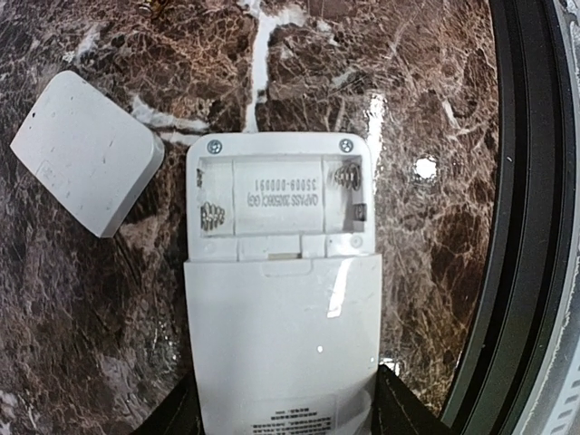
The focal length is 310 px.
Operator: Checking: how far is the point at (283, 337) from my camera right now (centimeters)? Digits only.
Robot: 8.0
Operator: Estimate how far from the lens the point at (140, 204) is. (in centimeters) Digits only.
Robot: 9.4
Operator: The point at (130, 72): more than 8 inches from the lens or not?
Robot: no
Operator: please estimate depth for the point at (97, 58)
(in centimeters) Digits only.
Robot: 9.2
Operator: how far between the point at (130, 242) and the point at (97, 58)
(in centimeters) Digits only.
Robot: 7.1
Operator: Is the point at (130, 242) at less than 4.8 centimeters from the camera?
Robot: no
